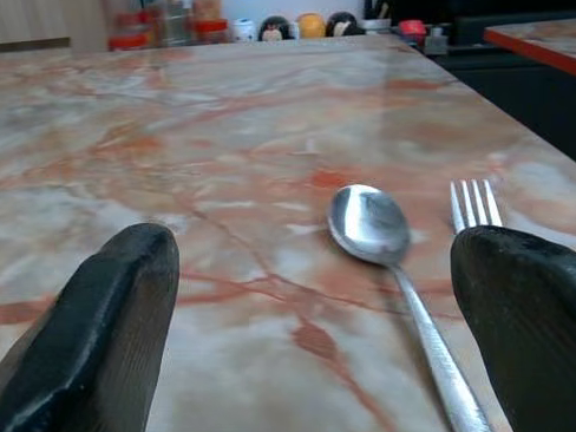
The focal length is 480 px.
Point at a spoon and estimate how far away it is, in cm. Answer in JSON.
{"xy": [367, 221], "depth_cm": 21.8}
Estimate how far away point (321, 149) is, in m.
0.34
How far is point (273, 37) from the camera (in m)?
1.43
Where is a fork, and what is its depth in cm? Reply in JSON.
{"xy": [488, 215], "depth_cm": 24.3}
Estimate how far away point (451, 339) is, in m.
0.17
